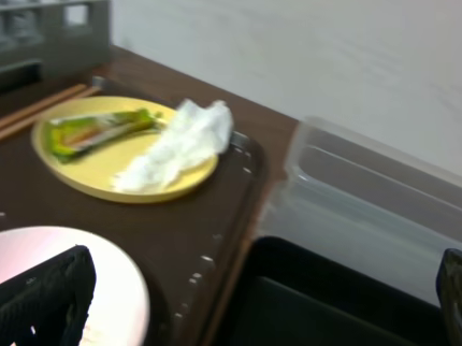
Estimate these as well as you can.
If a hand at the photo's centre retreats from the yellow plate @ x=88, y=173, does it go left or right?
Answer: right
In the camera's view, which direction should the gripper travel to reach the white tissue @ x=196, y=134, left or right?
Answer: left
